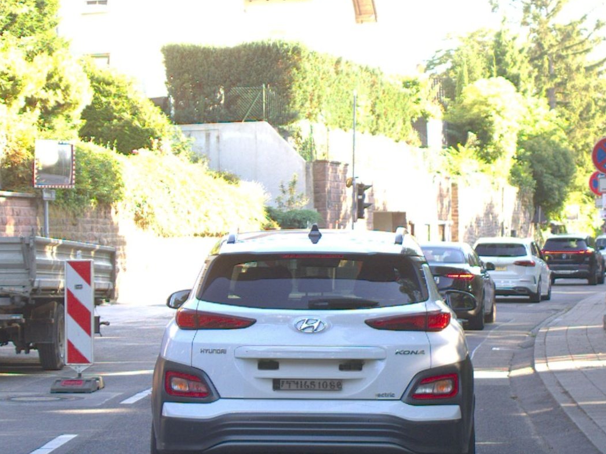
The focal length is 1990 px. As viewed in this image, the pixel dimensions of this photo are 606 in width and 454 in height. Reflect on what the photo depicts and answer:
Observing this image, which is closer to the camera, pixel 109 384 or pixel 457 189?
pixel 109 384

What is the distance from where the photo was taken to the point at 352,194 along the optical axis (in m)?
61.8

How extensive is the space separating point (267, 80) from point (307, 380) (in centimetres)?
5250

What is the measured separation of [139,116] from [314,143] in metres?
5.78

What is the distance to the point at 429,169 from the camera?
72.9 m

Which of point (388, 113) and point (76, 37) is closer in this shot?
point (76, 37)

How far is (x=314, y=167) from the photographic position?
61241 mm

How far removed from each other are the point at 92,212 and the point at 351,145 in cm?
2425

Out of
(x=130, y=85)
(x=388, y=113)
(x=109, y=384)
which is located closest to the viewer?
(x=109, y=384)

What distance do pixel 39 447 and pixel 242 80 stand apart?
49252mm

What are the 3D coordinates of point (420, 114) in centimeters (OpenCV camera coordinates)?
(441, -423, 7542)

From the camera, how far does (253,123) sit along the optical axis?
61864 millimetres

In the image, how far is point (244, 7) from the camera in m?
71.6

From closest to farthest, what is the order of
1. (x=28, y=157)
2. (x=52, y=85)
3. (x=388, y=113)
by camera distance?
(x=28, y=157) < (x=52, y=85) < (x=388, y=113)

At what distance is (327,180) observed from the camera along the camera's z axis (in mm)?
61100

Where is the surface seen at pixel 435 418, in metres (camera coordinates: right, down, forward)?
(0.68, 0.98, 10.23)

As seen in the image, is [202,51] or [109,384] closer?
[109,384]

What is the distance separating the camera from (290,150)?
61.4 meters

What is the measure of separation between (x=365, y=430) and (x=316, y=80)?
52527mm

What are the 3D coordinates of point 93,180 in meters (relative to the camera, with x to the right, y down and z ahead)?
(-4.16, -0.92, 39.27)

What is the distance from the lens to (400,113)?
237ft

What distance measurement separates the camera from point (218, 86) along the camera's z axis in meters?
63.5

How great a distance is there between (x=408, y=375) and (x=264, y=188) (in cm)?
4643
